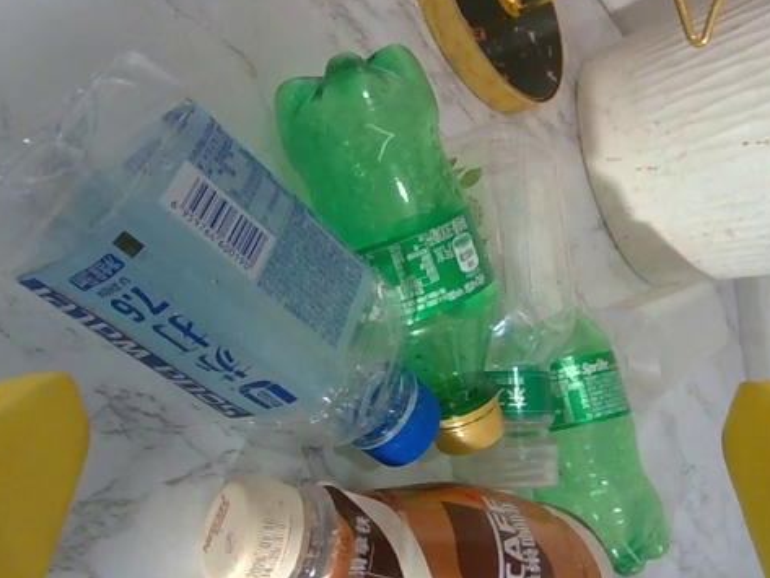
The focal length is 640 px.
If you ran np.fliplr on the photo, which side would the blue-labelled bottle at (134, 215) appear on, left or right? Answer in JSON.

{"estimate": "right"}

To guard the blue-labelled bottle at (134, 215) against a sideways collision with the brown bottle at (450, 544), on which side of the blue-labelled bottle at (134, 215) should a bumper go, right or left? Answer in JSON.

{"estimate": "right"}

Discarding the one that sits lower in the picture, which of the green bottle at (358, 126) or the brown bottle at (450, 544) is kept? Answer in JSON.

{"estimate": "the green bottle"}

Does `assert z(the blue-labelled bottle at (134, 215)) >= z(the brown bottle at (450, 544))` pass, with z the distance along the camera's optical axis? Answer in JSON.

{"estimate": "no"}

